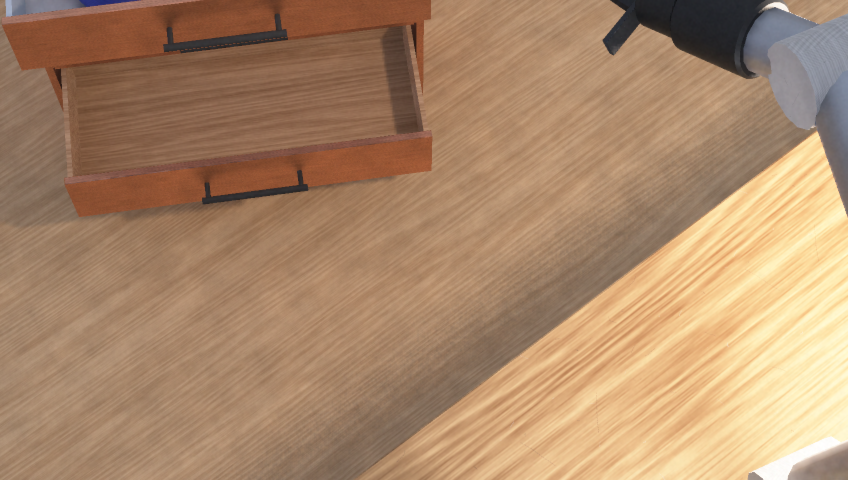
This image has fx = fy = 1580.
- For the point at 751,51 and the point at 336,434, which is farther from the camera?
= point at 336,434
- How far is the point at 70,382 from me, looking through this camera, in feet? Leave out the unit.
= 8.5
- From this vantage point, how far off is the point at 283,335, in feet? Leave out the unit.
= 8.6
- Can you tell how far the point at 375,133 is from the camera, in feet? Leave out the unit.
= 8.6
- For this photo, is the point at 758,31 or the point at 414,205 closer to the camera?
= point at 758,31
